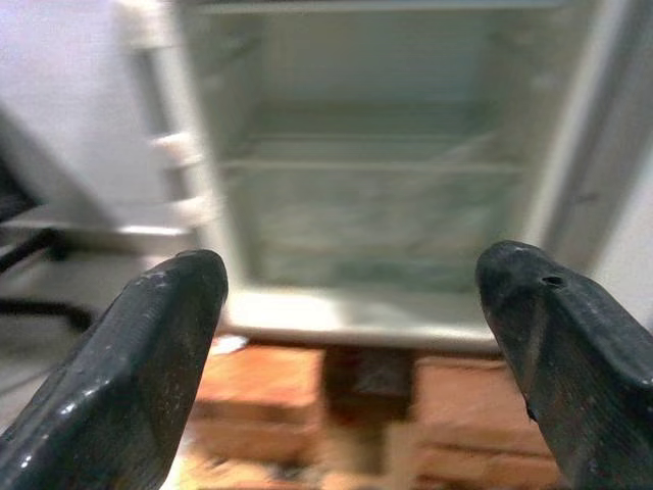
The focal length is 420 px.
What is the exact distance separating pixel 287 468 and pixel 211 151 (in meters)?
0.525

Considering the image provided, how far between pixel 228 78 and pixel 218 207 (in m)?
0.170

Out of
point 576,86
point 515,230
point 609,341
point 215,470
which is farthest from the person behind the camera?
point 215,470

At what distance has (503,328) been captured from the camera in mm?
89

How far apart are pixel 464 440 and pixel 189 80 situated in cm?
56.8

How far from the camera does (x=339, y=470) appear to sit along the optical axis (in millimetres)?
687

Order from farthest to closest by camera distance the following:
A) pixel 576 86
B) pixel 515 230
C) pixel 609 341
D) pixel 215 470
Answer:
pixel 215 470 > pixel 515 230 > pixel 576 86 > pixel 609 341

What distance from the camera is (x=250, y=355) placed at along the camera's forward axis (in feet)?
2.079

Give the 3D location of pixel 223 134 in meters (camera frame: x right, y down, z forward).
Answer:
(-0.138, -0.141, 0.541)

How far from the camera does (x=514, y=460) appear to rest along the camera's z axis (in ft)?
1.893

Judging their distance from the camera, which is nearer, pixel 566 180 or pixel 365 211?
pixel 566 180

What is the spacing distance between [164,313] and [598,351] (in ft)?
0.219

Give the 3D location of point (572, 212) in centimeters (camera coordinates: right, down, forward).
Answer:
(24.4, -3.0, 41.6)

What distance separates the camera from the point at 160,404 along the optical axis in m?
0.066

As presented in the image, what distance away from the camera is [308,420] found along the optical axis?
1.974 feet

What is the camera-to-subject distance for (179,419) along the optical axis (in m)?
0.074

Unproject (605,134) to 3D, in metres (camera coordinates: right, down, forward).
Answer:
(0.248, -0.097, 0.373)

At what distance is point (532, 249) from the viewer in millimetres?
88

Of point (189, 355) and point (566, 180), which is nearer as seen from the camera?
point (189, 355)

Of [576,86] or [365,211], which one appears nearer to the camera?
[576,86]

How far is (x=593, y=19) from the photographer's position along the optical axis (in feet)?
1.219

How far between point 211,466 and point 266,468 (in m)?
0.092

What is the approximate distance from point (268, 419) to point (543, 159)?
0.502m
